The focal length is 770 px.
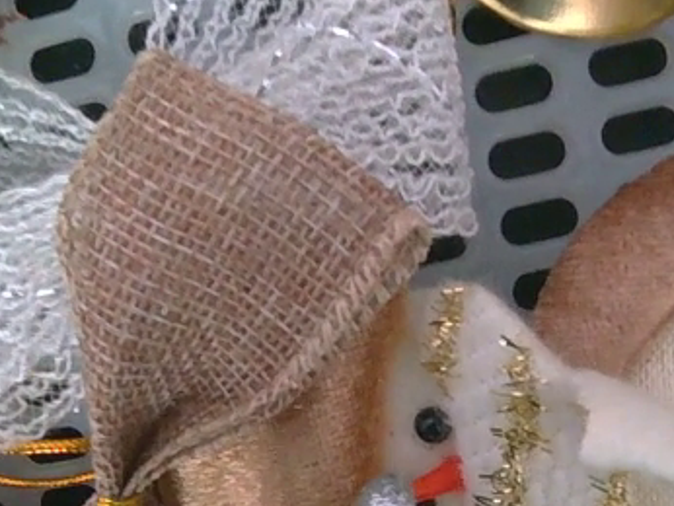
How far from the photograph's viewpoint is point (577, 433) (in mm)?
84

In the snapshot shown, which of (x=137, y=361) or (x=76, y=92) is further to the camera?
(x=76, y=92)

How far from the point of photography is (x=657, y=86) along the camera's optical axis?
0.106 metres

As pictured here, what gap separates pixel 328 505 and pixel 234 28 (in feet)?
0.203

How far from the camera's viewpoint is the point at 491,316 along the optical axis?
0.292 feet

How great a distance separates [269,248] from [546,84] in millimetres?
48

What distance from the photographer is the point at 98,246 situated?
8.7cm

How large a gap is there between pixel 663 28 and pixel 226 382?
7.6 centimetres

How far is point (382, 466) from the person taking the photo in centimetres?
9.8

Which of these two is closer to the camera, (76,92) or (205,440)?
(205,440)

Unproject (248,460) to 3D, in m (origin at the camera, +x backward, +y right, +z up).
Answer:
(-0.097, -0.011, -0.027)

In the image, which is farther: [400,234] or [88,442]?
[88,442]

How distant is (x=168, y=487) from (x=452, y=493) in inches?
1.48

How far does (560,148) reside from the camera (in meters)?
0.108

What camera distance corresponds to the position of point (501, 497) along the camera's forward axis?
0.295ft

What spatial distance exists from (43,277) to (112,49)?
1.45 inches

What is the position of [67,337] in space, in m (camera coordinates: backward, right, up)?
(-0.096, -0.034, -0.011)

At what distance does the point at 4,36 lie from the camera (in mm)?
114

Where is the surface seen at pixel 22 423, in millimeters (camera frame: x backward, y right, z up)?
(-96, -40, -22)

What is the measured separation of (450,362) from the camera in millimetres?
93
